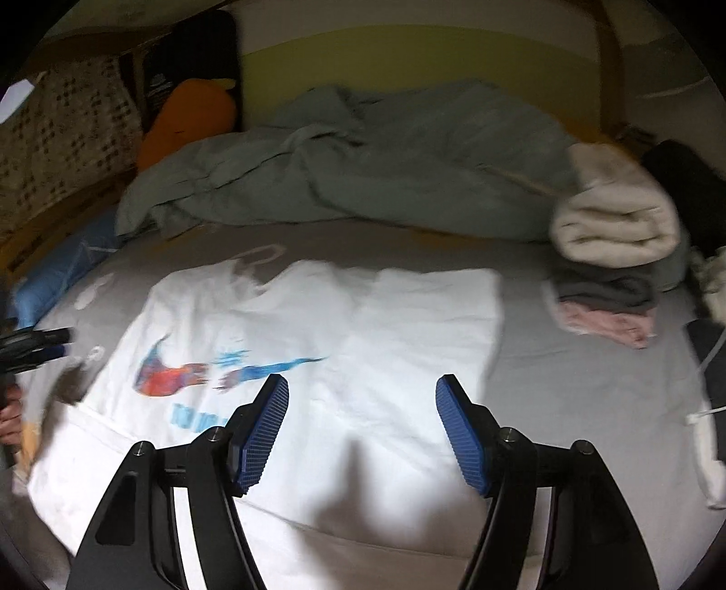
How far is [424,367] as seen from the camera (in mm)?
216

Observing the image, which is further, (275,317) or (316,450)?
(275,317)

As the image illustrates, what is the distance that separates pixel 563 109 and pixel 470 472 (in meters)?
1.206

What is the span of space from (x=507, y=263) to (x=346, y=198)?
0.292m

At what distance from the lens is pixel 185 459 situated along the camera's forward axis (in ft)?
0.193

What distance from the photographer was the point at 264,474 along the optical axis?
0.163 metres

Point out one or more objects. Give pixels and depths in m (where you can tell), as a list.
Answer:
- grey bed sheet (567, 377): 0.198 m
- white T-shirt (363, 327): 0.264 m
- orange cushion (191, 123): 0.695 m
- patterned pillow (59, 132)
- crumpled grey-green duvet (386, 168): 0.453 m

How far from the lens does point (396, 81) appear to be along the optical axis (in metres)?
0.709

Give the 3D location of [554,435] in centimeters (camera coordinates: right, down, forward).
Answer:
(14.7, 9.8, 16.0)

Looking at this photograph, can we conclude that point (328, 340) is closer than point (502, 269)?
Yes

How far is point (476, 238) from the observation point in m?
0.409

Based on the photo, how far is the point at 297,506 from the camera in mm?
144

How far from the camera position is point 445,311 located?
0.259 meters

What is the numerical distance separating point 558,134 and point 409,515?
711 mm

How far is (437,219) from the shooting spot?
16.55 inches

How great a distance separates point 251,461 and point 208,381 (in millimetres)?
192

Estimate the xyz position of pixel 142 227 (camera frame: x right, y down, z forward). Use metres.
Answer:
(-0.622, -0.227, 0.585)

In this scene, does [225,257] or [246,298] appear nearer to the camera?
[246,298]
